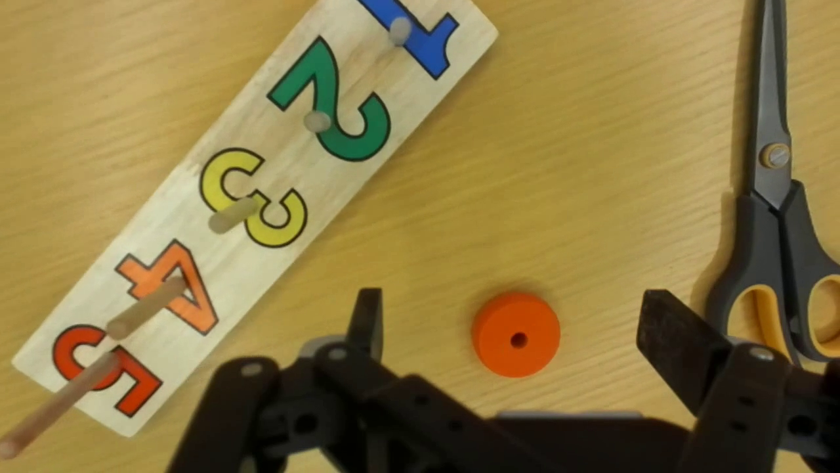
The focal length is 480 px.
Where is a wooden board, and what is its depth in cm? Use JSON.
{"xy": [336, 71], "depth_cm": 16.9}
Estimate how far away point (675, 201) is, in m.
0.205
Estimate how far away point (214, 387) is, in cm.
10.1
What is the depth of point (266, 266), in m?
0.183
